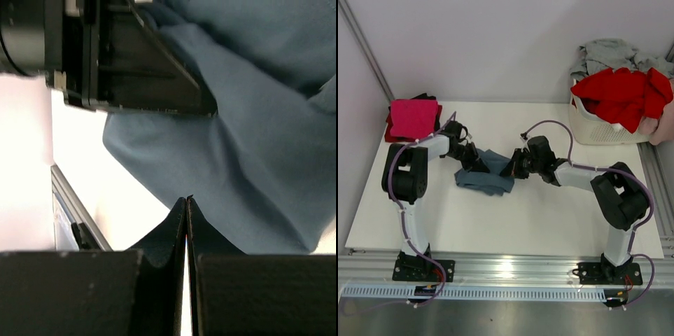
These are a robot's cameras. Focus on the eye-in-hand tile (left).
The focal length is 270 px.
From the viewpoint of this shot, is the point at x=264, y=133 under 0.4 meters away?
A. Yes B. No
A. Yes
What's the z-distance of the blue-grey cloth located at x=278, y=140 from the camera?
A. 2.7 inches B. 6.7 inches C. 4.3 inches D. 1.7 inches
B. 6.7 inches
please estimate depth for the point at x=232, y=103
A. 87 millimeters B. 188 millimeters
B. 188 millimeters
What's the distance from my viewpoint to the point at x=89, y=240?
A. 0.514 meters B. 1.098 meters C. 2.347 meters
A. 0.514 meters
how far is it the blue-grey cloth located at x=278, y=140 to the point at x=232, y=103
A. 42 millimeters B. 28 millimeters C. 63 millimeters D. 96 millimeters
A. 42 millimeters
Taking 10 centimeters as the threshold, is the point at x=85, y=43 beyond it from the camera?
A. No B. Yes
B. Yes
